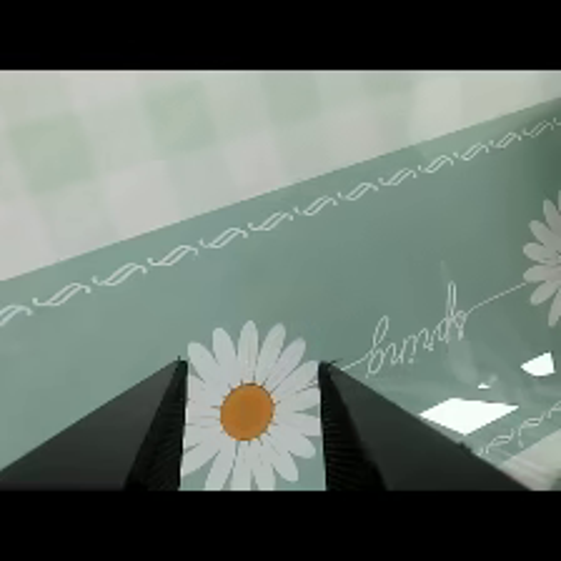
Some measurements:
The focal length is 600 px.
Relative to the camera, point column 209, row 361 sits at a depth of 379 millimeters.
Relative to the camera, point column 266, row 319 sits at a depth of 392 millimeters.
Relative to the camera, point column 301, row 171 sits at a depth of 395 millimeters.
